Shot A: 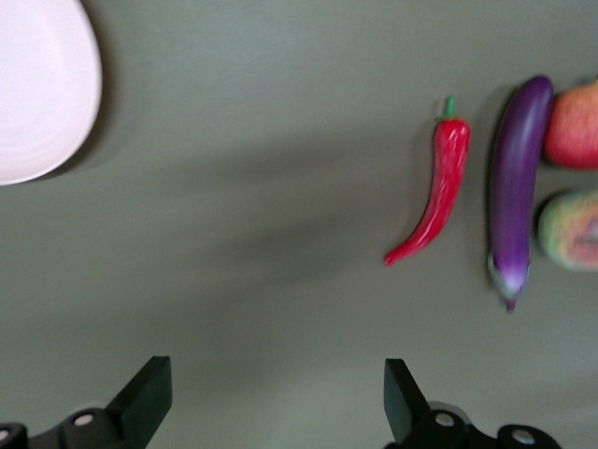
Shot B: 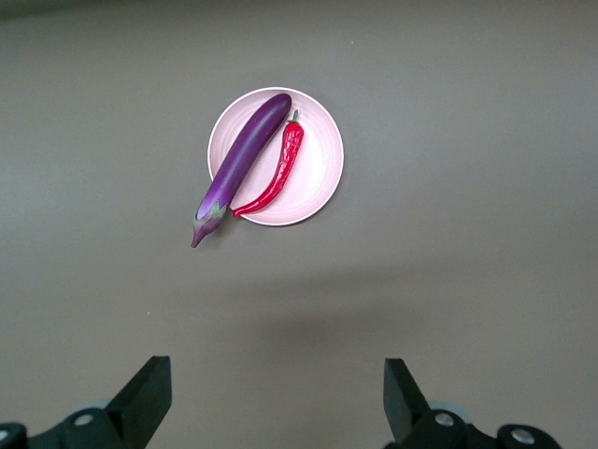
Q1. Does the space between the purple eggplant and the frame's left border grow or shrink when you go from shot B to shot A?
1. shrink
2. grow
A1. 2

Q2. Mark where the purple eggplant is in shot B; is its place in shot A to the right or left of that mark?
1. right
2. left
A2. 1

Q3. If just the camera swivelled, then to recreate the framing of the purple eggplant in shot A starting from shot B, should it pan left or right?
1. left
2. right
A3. 1

